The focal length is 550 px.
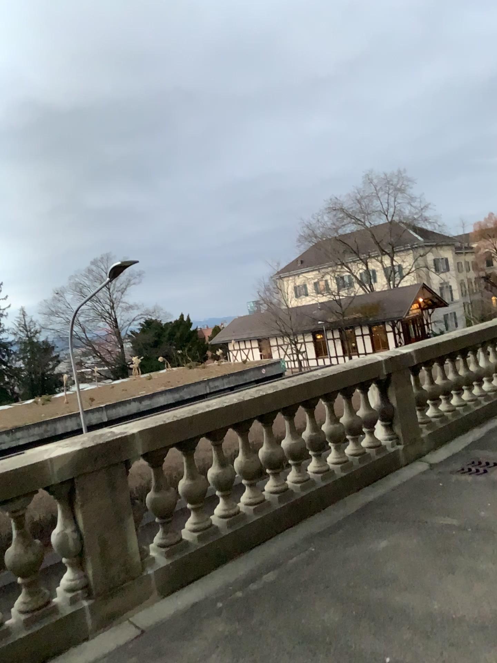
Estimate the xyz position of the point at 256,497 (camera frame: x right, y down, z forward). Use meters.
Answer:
(0.07, 1.32, 4.18)

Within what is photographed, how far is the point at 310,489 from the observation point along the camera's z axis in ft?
14.6

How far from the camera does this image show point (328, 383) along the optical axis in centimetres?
479

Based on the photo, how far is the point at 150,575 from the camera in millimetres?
3416

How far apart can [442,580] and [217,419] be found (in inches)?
68.8

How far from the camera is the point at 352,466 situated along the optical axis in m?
4.85

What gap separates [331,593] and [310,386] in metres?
1.85

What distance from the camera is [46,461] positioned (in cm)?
310

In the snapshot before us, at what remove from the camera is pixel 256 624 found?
9.51ft

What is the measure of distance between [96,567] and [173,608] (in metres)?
0.52

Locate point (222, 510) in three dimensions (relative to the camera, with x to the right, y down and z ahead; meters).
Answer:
(-0.18, 1.35, 3.99)

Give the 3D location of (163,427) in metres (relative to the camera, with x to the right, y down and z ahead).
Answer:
(-0.56, 0.69, 3.67)

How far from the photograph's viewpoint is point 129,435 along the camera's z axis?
135 inches

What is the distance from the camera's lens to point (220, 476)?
402 centimetres

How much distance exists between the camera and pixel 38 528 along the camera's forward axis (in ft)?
10.1

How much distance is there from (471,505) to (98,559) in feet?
8.46
